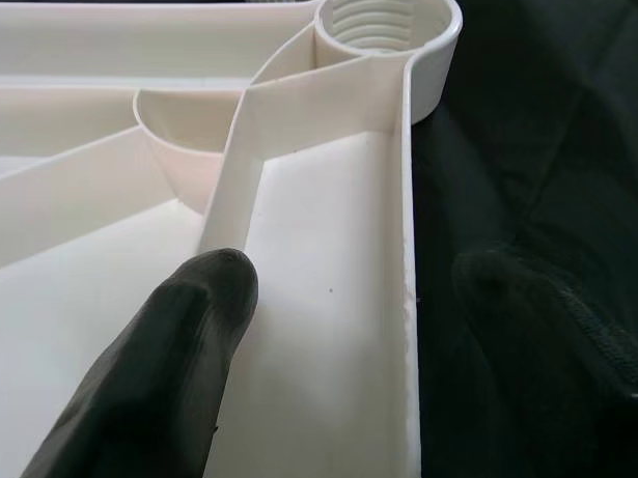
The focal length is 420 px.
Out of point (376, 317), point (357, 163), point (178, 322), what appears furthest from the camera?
point (357, 163)

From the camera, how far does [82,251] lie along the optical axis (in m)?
0.158

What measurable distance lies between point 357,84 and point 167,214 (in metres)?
0.091

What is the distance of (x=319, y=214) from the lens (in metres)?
0.156

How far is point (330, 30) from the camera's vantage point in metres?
0.178

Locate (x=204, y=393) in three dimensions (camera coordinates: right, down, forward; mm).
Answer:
(-19, 25, 68)

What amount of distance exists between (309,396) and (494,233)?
0.278 feet

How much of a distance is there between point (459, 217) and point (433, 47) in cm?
6.2

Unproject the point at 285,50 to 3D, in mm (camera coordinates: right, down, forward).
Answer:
(-14, -78, 170)

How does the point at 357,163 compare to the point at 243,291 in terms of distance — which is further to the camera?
the point at 357,163

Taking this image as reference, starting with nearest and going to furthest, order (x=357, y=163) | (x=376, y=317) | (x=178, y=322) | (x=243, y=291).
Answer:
(x=178, y=322)
(x=243, y=291)
(x=376, y=317)
(x=357, y=163)

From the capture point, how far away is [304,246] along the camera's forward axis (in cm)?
14.9

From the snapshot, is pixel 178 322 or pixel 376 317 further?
pixel 376 317

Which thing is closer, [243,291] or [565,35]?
[243,291]

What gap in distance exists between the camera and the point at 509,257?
0.280 ft

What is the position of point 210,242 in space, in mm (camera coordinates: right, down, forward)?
(-34, 1, 128)

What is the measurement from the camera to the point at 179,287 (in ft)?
0.233

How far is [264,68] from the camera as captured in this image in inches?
6.37

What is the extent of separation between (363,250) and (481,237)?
4.2cm

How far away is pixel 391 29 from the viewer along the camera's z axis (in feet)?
0.612

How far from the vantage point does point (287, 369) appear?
0.119m
